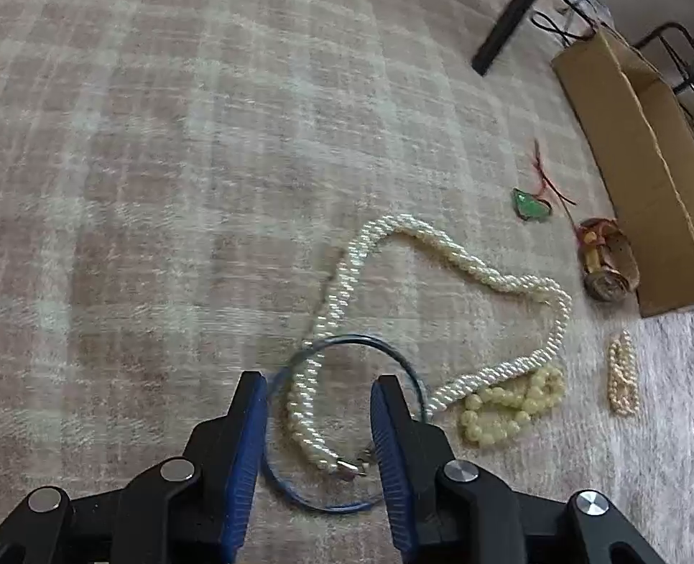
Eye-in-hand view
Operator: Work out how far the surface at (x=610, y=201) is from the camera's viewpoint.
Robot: 31.5 centimeters.
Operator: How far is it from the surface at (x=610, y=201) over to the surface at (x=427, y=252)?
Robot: 21.6 centimeters.
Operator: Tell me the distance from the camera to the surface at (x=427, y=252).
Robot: 20.8 centimeters.
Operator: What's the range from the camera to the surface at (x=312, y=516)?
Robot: 14.9 centimeters.
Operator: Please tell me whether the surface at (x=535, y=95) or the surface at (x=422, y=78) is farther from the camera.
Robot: The surface at (x=535, y=95).
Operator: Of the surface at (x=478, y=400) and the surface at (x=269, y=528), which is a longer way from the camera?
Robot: The surface at (x=478, y=400).
